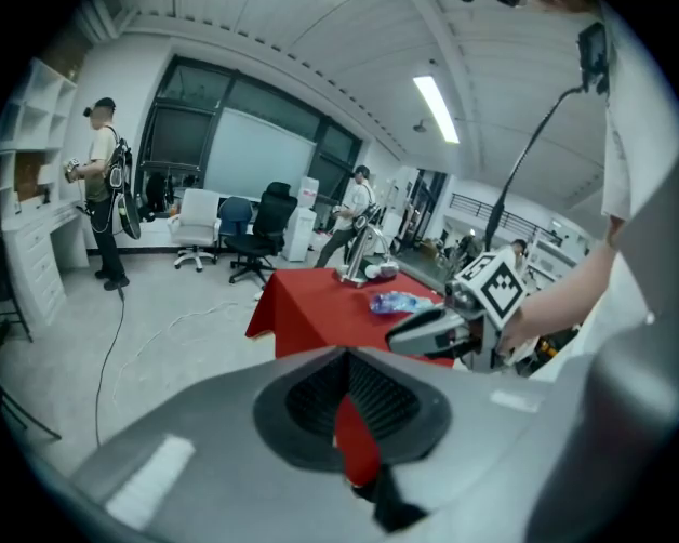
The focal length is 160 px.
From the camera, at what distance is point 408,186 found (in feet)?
13.80

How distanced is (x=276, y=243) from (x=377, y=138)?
3.07 meters

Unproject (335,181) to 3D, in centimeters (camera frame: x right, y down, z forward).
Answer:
(-8.4, -185.7, 308.0)

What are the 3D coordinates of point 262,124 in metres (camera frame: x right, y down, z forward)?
(-1.163, -2.159, 1.773)

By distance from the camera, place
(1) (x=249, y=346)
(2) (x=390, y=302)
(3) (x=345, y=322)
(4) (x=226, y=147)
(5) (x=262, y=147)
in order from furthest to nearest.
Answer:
(5) (x=262, y=147) → (4) (x=226, y=147) → (1) (x=249, y=346) → (2) (x=390, y=302) → (3) (x=345, y=322)

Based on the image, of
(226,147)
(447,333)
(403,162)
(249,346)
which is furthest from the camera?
(403,162)

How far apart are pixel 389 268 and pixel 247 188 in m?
2.57

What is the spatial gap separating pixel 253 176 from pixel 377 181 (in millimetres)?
2179

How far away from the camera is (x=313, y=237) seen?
9.338 feet

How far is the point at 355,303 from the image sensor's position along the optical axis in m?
0.54

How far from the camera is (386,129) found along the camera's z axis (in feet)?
8.43

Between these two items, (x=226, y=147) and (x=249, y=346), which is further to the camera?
(x=226, y=147)

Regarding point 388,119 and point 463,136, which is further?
point 388,119

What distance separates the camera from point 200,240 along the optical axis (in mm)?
1412

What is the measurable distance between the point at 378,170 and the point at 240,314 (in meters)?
3.69

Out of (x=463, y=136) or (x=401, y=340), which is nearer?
(x=401, y=340)

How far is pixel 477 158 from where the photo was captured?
77.50 inches

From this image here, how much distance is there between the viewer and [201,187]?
65.88 inches

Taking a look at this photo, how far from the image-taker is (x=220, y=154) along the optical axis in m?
1.63

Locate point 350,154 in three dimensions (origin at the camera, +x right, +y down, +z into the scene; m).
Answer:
(0.231, -2.492, 2.992)

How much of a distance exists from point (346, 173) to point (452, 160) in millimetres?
2348

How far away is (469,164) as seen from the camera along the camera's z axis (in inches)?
95.37

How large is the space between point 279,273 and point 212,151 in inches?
94.86
